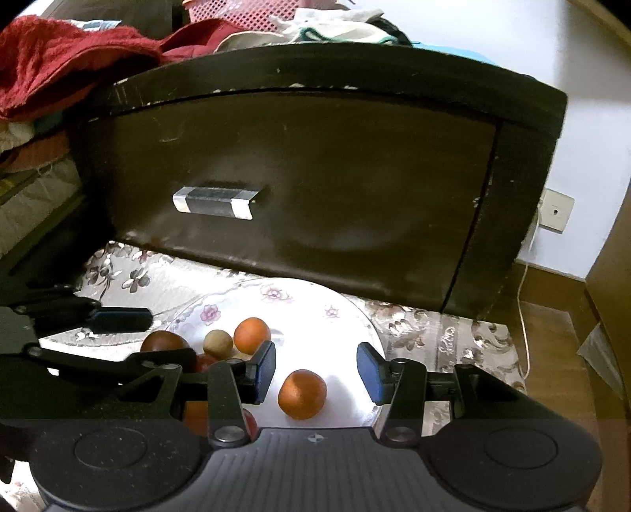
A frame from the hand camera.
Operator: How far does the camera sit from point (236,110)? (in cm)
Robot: 19.6
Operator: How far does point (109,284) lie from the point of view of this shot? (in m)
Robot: 0.304
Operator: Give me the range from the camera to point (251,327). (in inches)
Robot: 8.6
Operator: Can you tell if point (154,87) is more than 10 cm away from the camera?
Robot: yep
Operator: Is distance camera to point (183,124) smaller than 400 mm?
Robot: yep
